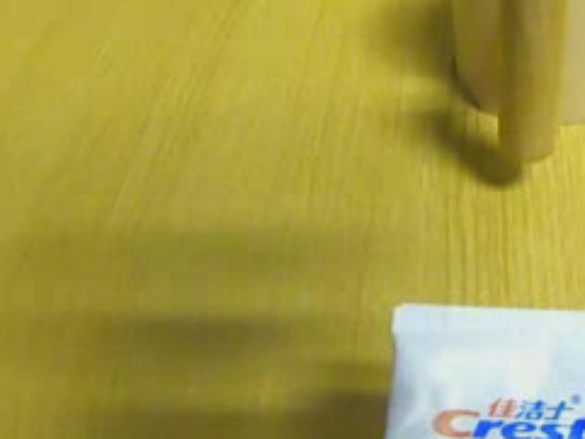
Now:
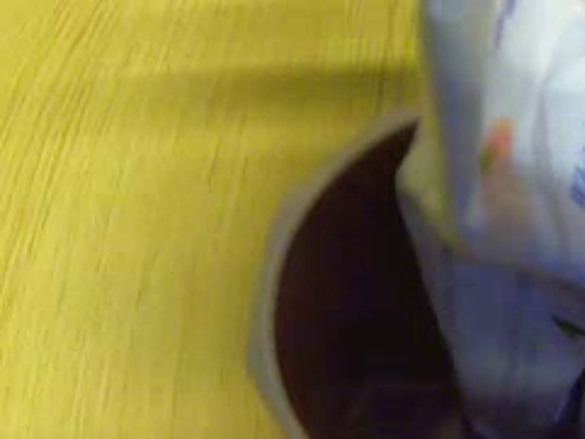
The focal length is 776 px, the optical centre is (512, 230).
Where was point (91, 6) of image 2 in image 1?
out of view
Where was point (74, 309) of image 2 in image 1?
[279, 36]
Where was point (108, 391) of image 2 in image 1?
[302, 65]
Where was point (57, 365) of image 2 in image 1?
[267, 58]
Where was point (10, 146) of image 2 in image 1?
out of view
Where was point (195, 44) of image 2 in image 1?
out of view
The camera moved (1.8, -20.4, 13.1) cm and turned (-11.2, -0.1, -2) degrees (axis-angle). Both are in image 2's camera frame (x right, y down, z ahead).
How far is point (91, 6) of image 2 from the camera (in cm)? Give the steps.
In image 1: out of view, so can't triangulate
Depth ≈ 25.1 cm
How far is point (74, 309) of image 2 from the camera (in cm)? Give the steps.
In image 1: (279, 36)
Lens distortion: too large to triangulate
Depth ≈ 19.7 cm
